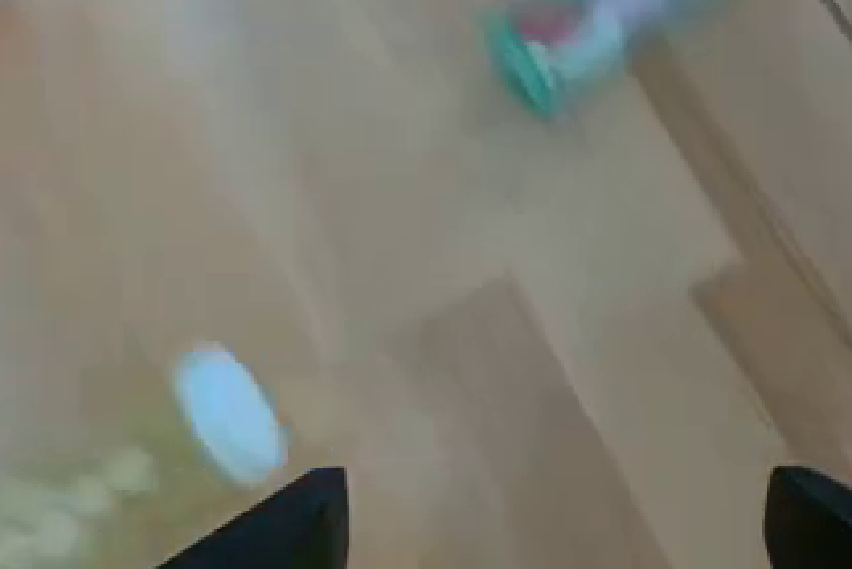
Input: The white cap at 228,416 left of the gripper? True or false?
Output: true
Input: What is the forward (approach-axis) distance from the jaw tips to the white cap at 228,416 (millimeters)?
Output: 51 millimeters
